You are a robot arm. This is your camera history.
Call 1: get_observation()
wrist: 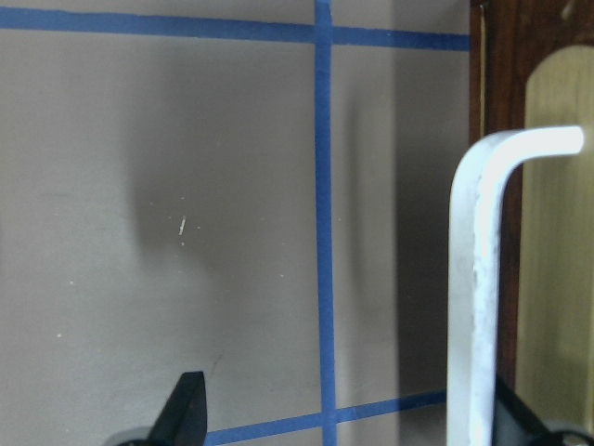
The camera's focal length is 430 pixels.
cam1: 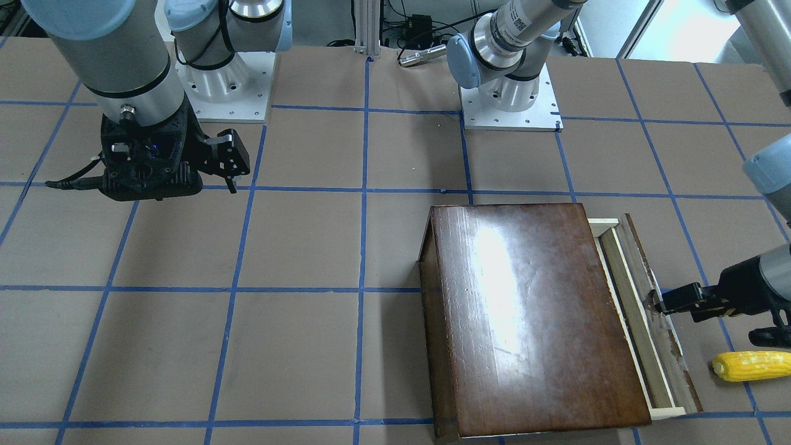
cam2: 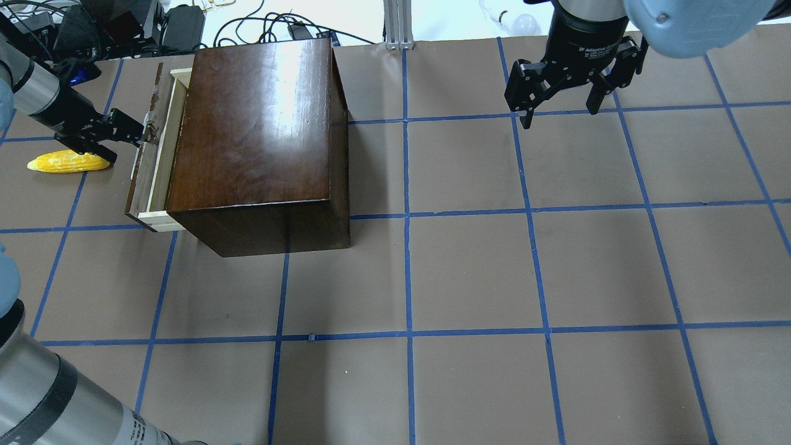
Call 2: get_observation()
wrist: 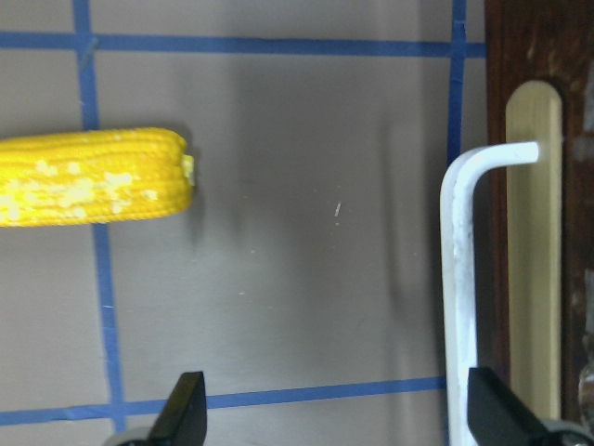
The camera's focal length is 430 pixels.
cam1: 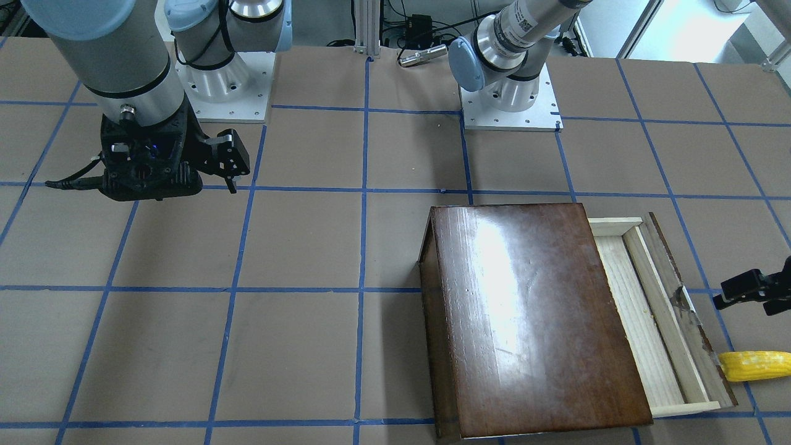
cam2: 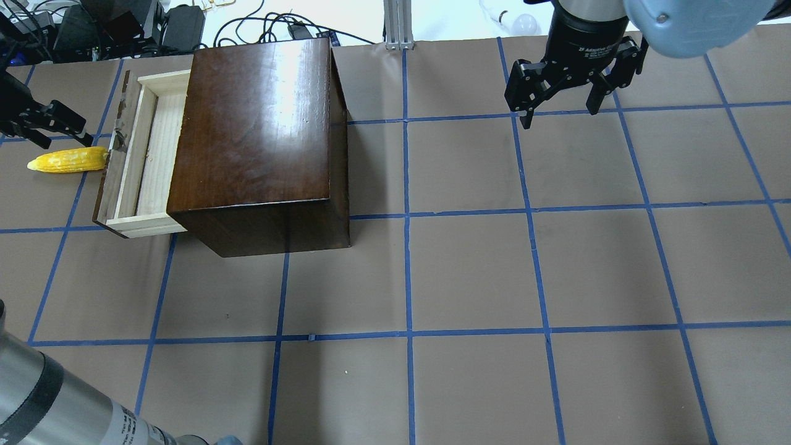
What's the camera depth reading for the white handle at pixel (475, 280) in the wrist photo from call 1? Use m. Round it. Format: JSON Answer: {"answer_m": 0.14}
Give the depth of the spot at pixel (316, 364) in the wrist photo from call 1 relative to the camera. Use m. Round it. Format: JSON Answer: {"answer_m": 0.28}
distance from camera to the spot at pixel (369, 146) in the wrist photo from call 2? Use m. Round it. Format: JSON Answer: {"answer_m": 0.29}
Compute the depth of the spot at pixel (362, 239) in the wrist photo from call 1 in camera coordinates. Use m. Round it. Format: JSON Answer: {"answer_m": 0.27}
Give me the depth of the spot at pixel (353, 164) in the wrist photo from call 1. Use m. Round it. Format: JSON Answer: {"answer_m": 0.26}
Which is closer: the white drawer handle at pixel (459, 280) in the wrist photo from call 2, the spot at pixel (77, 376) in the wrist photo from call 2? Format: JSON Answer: {"answer": "white drawer handle at pixel (459, 280) in the wrist photo from call 2"}
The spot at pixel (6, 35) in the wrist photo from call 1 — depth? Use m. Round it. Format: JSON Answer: {"answer_m": 0.21}
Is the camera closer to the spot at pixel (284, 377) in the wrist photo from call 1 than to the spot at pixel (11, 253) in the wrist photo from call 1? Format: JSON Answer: {"answer": false}
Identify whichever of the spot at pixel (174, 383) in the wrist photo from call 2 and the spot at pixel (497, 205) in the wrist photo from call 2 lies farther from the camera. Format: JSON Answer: {"answer": "spot at pixel (174, 383) in the wrist photo from call 2"}
